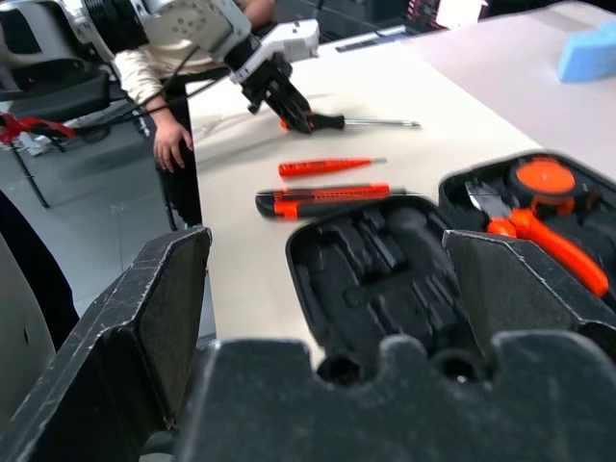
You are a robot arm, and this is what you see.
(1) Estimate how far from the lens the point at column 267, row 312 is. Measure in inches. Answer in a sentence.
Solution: From the look of it, the point at column 267, row 312 is 11.8 inches from the camera.
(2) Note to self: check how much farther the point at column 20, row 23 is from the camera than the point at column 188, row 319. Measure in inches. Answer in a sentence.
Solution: The point at column 20, row 23 is more remote from the camera than the point at column 188, row 319 by 8.7 inches.
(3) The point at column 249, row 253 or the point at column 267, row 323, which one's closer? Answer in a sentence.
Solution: The point at column 267, row 323 and the point at column 249, row 253 differ in depth, and the closer of them is the point at column 267, row 323.
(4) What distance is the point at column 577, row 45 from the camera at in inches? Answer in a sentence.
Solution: The estimated depth of the point at column 577, row 45 from the camera is 18.6 inches.
